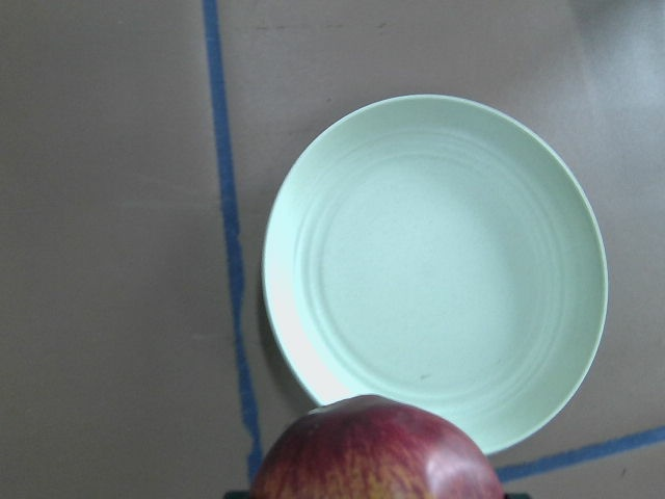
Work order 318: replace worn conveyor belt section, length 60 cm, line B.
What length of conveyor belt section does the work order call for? 60 cm
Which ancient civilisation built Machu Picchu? The Inca
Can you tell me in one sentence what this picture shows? A dark red, shiny round fruit is at the bottom edge of the view, in front of an empty pale green plate on a greyish-brown surface marked with blue lines.
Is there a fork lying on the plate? No, there is no fork on the plate.
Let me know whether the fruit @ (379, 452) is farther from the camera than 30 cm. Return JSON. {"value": false}
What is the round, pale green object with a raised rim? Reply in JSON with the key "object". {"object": "plate"}
